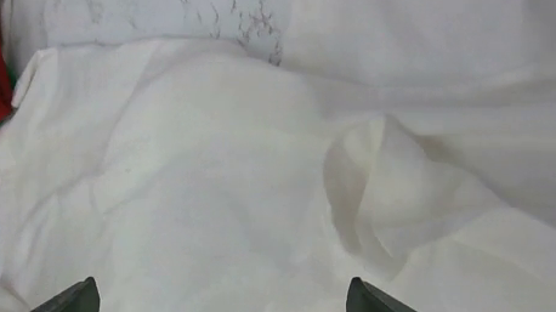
| jaw tips to the white cloth @ x=222, y=185 forward along the gripper's axis | 16.7 cm |
